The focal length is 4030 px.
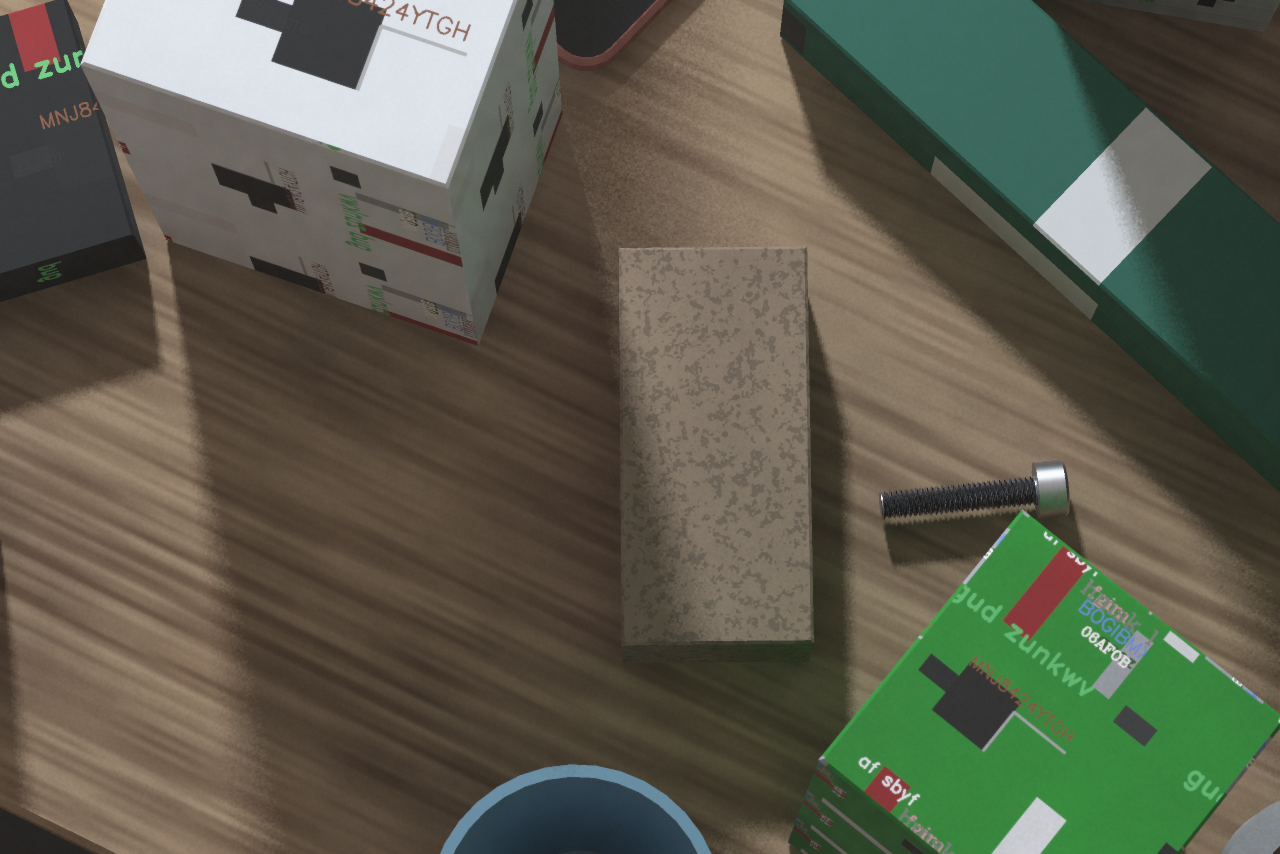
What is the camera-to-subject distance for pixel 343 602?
41.98 inches

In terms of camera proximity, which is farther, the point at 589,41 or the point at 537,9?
the point at 589,41

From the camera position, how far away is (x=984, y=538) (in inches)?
42.10

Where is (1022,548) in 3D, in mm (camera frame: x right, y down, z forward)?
(83, 26, 872)

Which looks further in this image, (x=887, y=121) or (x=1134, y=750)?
(x=887, y=121)

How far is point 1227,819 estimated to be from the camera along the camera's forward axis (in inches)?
41.53

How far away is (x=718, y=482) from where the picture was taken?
1.037 meters

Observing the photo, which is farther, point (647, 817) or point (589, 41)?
point (589, 41)

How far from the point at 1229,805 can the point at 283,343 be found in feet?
0.915

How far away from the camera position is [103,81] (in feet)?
3.046

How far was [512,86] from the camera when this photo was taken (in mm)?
967

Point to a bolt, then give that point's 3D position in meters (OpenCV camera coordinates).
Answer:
(987,495), at (0.091, 0.018, 1.061)

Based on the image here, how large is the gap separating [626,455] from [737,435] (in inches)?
1.15

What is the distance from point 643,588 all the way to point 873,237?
0.124 meters

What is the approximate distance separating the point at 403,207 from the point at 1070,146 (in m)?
0.199

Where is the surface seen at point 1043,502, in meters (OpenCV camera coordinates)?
(0.106, 0.020, 1.057)

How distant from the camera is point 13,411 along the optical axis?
1.076 metres

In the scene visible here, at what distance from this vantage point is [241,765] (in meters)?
1.058
